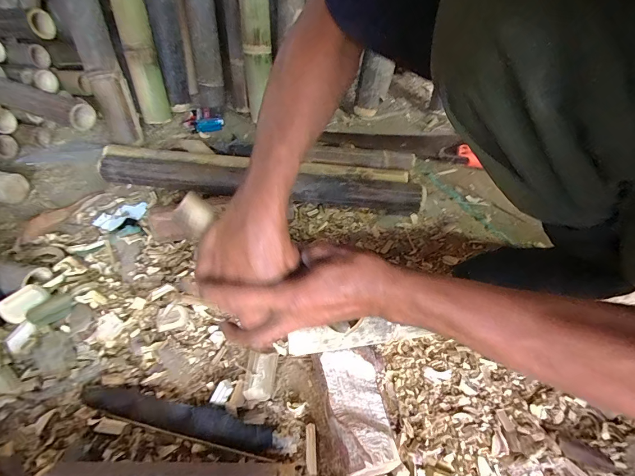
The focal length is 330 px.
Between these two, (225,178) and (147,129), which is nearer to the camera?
(225,178)

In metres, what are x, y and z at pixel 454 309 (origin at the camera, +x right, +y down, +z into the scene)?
(0.110, 0.057, 0.263)

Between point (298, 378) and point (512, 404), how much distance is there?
0.289 metres

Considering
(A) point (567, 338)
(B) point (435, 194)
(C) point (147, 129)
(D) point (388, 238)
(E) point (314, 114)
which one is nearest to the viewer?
(A) point (567, 338)

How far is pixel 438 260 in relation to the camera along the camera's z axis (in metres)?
0.597

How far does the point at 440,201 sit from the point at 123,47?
2.547 ft

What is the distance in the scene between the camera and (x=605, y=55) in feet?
0.595

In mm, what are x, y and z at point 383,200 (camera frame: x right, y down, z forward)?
(129, -73, 645)

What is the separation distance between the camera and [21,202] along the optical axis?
65.9cm

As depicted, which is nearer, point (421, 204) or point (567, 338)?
point (567, 338)

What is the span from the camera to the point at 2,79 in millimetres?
590

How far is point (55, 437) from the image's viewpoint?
0.402m

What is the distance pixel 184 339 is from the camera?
490 mm

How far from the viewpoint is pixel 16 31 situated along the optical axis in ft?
2.292

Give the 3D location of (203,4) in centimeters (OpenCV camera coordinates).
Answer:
(-27.3, -56.0, 78.9)

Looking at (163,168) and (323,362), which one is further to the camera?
(163,168)

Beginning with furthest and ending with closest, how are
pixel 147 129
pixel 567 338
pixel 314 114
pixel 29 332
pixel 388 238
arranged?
1. pixel 147 129
2. pixel 388 238
3. pixel 29 332
4. pixel 314 114
5. pixel 567 338

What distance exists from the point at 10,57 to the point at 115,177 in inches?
17.50

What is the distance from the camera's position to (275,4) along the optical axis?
731mm

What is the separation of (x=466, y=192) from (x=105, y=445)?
0.750 metres

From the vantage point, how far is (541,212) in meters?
0.305

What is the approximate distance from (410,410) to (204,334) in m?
0.309

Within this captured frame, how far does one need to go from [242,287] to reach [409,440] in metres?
0.298
